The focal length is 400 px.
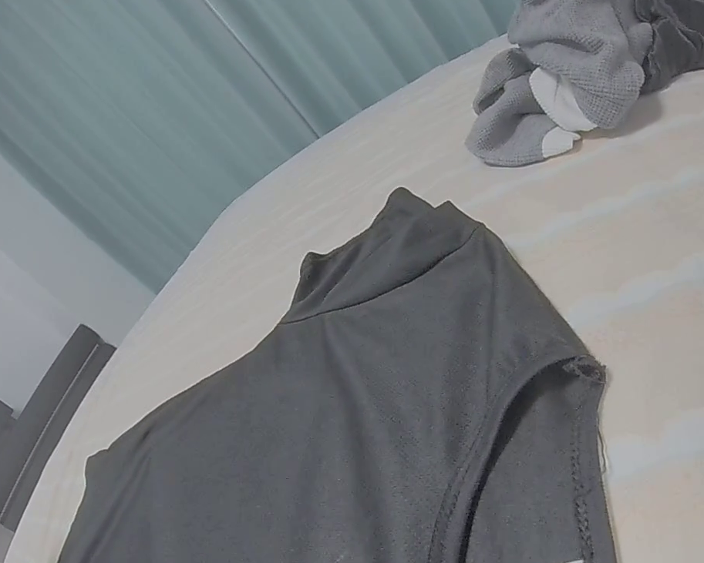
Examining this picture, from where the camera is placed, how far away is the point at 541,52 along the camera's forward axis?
11.91 inches

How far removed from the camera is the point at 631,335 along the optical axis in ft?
0.46

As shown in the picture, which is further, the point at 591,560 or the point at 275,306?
the point at 275,306

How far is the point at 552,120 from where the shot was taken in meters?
0.31

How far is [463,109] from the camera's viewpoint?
0.56 meters

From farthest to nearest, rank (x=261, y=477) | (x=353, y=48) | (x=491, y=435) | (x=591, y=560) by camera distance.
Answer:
(x=353, y=48)
(x=261, y=477)
(x=491, y=435)
(x=591, y=560)

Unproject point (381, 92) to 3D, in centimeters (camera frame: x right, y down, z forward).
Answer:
(9.3, -72.7, 152.8)

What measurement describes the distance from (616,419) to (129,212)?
2683 mm

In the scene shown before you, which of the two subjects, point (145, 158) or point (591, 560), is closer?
point (591, 560)

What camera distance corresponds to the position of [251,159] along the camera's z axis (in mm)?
1886

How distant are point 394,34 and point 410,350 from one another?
1499 mm

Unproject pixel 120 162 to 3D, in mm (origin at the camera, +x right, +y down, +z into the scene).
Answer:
(-1249, -695, 2109)

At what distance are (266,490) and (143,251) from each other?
8.879 ft

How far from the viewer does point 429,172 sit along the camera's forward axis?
16.91 inches

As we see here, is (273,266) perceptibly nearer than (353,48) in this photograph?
Yes

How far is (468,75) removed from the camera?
2.509 feet

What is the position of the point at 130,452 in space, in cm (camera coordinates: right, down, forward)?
(-25.6, 17.4, 39.8)

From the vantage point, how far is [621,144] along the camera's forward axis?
252mm

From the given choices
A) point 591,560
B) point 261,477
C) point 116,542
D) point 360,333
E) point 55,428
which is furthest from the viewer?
point 55,428

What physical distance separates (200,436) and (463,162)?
346 mm

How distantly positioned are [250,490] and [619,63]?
1.250ft

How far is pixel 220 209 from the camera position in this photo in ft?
7.05

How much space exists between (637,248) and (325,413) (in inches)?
7.43
